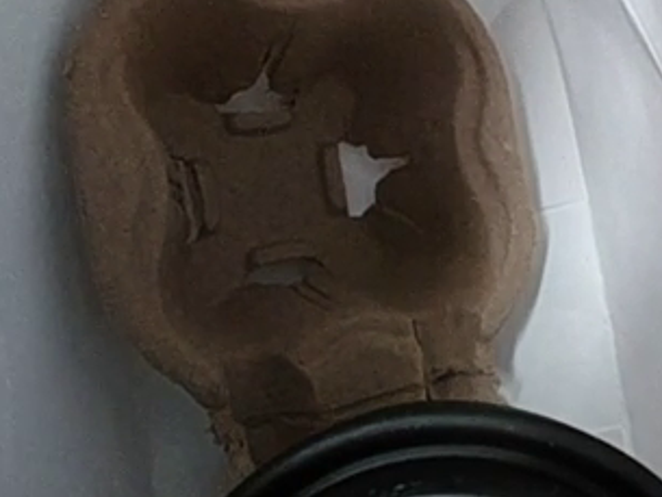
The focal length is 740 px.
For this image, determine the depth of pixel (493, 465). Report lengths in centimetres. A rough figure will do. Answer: I'd estimate 8 centimetres.
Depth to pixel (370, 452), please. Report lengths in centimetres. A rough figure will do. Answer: Its depth is about 8 centimetres.
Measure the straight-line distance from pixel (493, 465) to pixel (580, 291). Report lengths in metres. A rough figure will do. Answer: ~0.13 metres
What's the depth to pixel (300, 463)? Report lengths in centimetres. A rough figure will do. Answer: Looks like 8 centimetres.
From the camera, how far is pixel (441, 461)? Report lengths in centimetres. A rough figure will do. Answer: It's roughly 8 centimetres from the lens.
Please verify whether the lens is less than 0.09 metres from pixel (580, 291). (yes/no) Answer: No
